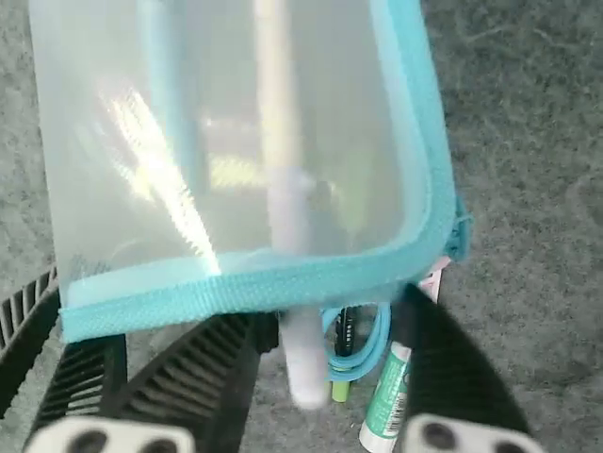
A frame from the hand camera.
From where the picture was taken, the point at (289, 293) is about 112 millimetres away.
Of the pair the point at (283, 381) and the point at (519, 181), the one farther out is the point at (283, 381).
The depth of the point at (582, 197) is 203 millimetres.
